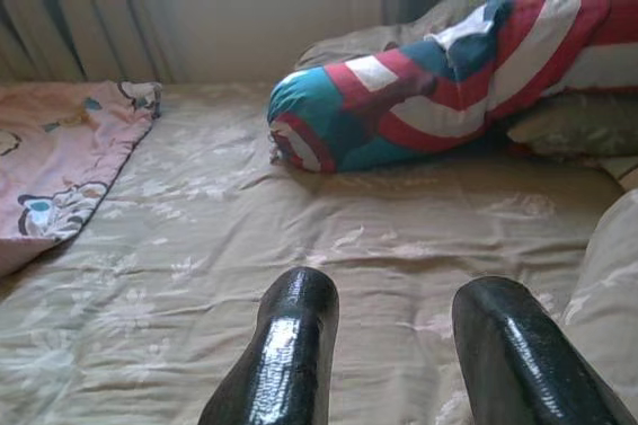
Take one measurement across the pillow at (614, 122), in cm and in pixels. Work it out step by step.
Real size ≈ 11.0 cm
Endpoints: (614, 96), (614, 155)
Size in pixels = 155 − 96 = 59 px
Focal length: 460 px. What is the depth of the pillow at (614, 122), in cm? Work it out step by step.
Depth = focal length × real size ÷ size in pixels = 460 × 11.0 ÷ 59 = 85.8 cm
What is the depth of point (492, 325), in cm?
8.1
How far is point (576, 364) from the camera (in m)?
0.068
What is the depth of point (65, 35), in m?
1.278
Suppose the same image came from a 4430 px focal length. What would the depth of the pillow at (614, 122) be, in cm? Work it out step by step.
Depth = focal length × real size ÷ size in pixels = 4430 × 11.0 ÷ 59 = 825.9 cm
